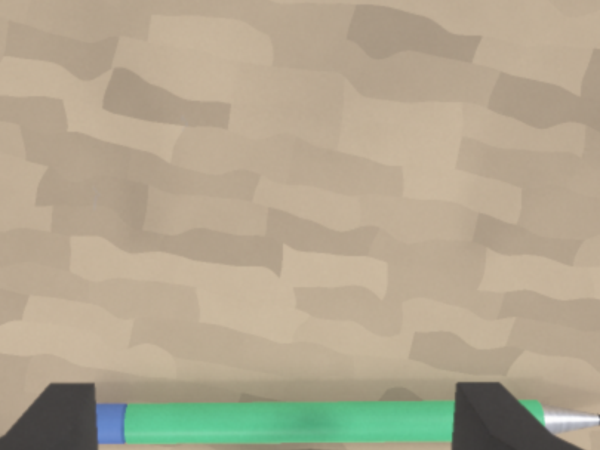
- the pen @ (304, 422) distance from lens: 6.7 in
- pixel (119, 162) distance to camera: 6.5 in
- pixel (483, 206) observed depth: 6.7 in
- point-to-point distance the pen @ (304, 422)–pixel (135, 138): 3.2 in
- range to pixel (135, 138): 6.4 in
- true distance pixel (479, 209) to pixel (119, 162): 3.5 in
